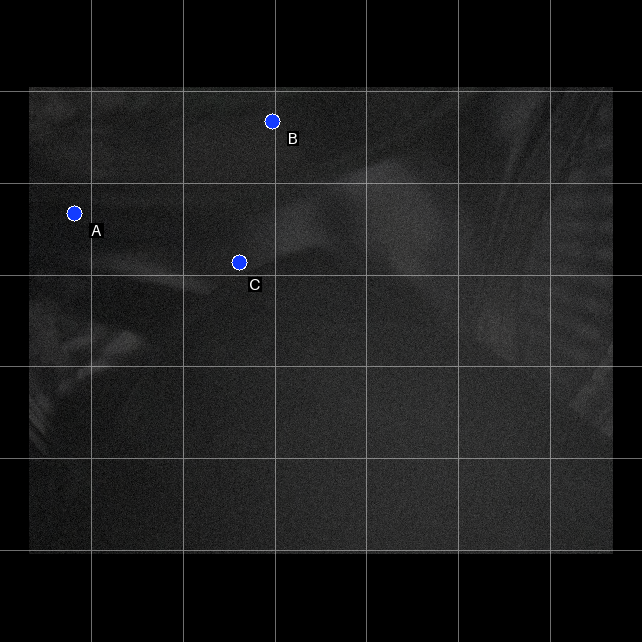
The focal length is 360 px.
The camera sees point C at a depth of 15cm.
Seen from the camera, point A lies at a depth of 14cm.
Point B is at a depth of 13cm.
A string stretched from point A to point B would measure 10cm.
